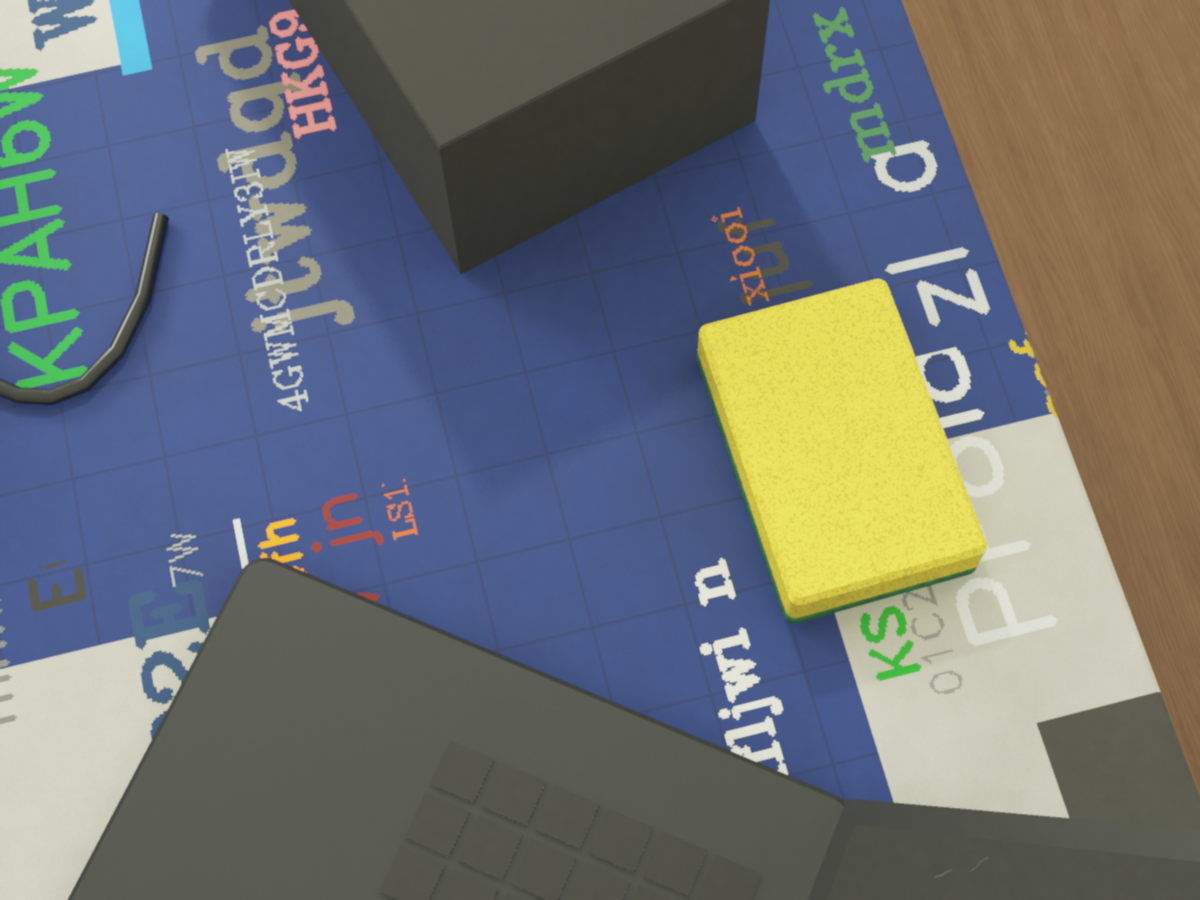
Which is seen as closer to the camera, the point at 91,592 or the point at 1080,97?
the point at 91,592

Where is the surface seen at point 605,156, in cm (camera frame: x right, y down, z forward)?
(0.2, -10.7, 69.2)

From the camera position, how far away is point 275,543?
67.1cm

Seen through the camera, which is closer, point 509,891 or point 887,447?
point 509,891

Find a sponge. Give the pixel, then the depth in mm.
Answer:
[838, 451], 655 mm

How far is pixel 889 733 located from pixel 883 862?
0.063m

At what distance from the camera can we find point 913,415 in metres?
0.660

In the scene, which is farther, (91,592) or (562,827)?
(91,592)

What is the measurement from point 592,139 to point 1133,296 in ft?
3.167

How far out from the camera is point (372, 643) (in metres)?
0.645

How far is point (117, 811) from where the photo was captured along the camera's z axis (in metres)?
0.625

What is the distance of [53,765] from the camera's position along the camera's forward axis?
0.642 m

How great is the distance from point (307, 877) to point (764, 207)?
297mm

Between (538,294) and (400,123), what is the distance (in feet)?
0.275

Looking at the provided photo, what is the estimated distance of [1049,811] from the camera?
0.633 meters

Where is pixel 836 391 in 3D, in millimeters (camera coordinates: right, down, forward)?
(82, -20, 663)

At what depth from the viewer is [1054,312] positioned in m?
1.533

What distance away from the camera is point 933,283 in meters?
0.706
